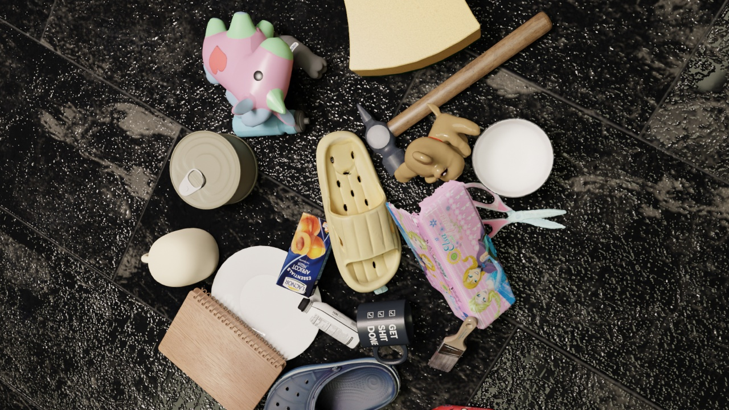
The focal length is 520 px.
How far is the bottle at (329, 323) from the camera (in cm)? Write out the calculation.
Edge pixels: (299, 303), (359, 340)
True size across the line of sight ≈ 11.7 cm
Size in the image = √((359 - 299)² + (340 - 303)²) = 70 px
Distance from the camera = focal length × true size / size in the image = 520 × 11.7 / 70 = 86.9 cm
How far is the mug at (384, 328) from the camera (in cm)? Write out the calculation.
Edge pixels: (387, 301), (387, 364)
True size across the line of sight ≈ 10.3 cm
Size in the image = 364 - 301 = 63 px
Distance from the camera = focal length × true size / size in the image = 520 × 10.3 / 63 = 85.0 cm
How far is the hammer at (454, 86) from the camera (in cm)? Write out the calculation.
Edge pixels: (382, 162), (544, 12)
True size across the line of sight ≈ 33.7 cm
Size in the image = √((544 - 382)² + (162 - 12)²) = 221 px
Distance from the camera = focal length × true size / size in the image = 520 × 33.7 / 221 = 79.3 cm
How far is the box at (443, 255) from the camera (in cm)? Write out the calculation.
Edge pixels: (426, 198), (492, 321)
True size across the line of sight ≈ 21.1 cm
Size in the image = √((492 - 426)² + (321 - 198)²) = 140 px
Distance from the camera = focal length × true size / size in the image = 520 × 21.1 / 140 = 78.4 cm
